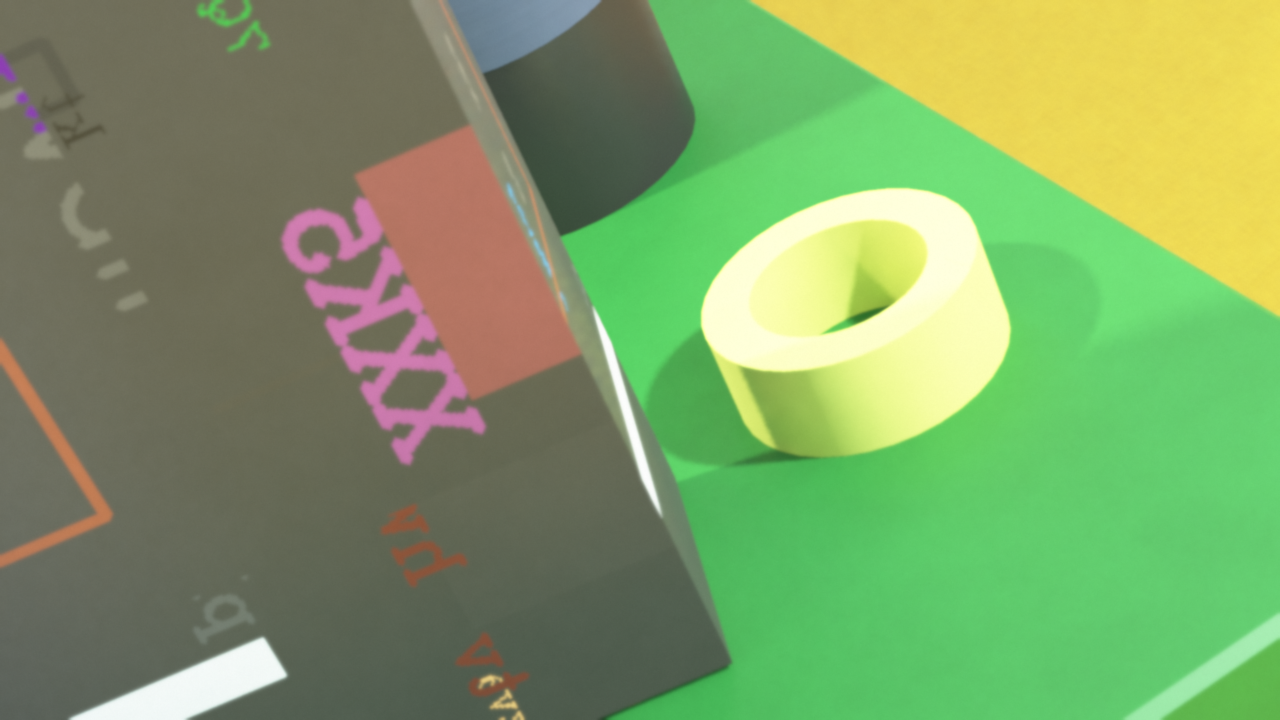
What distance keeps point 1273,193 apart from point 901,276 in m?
1.320

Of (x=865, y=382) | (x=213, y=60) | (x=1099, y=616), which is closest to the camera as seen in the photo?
(x=213, y=60)

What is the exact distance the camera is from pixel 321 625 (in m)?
0.394

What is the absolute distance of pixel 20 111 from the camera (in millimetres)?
344

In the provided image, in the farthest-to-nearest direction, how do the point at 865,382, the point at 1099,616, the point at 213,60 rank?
the point at 865,382 → the point at 1099,616 → the point at 213,60

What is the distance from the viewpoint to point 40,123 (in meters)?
0.346

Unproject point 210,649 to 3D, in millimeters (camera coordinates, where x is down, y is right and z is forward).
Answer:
(43, -63, 394)

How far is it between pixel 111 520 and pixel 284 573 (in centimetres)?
2.7

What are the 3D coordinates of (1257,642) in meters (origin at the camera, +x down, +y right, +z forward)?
(0.040, 0.087, 0.376)

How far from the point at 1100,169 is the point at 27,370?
4.999ft

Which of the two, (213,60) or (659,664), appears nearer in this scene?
(213,60)

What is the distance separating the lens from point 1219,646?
37.6 cm

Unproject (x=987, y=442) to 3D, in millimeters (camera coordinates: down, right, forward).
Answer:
(13, 56, 432)

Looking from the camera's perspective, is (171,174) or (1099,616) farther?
(1099,616)

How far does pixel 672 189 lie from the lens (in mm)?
533

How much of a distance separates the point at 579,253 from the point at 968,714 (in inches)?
6.72

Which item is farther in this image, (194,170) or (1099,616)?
(1099,616)

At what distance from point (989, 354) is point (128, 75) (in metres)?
0.164

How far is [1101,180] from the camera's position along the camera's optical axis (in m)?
1.818

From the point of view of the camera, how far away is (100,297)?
36.0 centimetres

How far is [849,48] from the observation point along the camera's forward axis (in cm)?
209.3

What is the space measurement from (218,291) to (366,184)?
2.6 cm

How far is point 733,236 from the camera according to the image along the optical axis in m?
0.511
